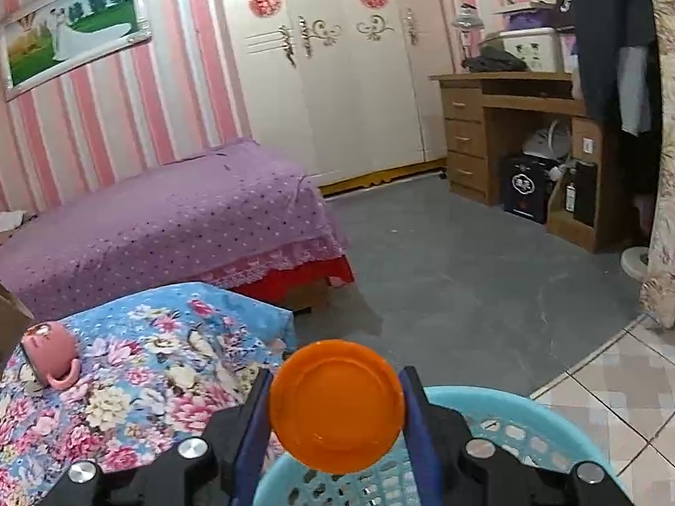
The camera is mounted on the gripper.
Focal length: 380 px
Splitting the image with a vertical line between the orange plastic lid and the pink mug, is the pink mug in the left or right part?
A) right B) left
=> B) left
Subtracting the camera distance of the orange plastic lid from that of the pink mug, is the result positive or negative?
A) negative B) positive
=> B) positive
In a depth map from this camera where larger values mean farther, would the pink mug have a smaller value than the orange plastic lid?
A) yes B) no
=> B) no
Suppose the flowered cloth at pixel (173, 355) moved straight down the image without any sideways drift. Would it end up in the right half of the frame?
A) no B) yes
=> A) no
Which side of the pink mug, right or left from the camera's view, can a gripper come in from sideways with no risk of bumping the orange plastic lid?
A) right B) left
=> B) left
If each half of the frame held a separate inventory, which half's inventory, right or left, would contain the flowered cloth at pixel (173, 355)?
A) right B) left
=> B) left
